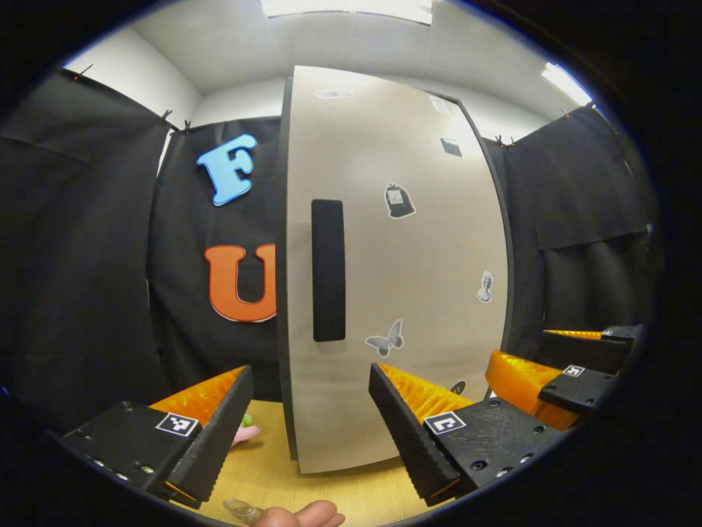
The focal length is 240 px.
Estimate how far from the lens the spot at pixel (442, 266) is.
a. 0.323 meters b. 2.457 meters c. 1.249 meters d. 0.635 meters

a

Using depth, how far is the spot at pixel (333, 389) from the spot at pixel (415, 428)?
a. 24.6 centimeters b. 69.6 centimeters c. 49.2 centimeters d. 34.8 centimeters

a

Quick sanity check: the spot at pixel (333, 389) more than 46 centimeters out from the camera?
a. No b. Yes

a

